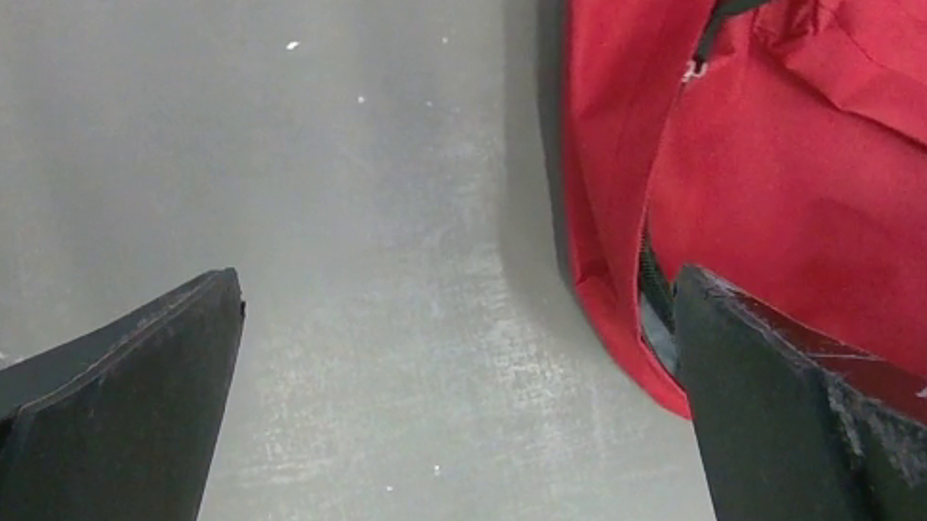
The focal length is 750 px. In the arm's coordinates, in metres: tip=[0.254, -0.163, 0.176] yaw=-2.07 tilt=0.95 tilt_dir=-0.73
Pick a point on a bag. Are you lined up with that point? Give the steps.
Bag: at (821, 77)
Spot straight below the gripper: (338, 258)
Gap right in the image ≈ 0.206 m
Gap up in the image ≈ 0.077 m
Image right, in the arm's axes = (cos(yaw), sin(yaw)) = (cos(-2.07), sin(-2.07)) = (-0.479, -0.878)
Image up, in the arm's axes = (-sin(yaw), cos(yaw)) = (0.878, -0.479)
Move = gap right * image right + gap up * image up = 0.206 * (-0.479, -0.878) + 0.077 * (0.878, -0.479) = (-0.031, -0.218) m
Goal = tip + move = (0.254, -0.163) + (-0.031, -0.218) = (0.223, -0.381) m
Length of the move = sqrt((-0.031)^2 + (-0.218)^2) = 0.220 m
Lined up (within 0.02 m)? 0.220 >= 0.02, so no
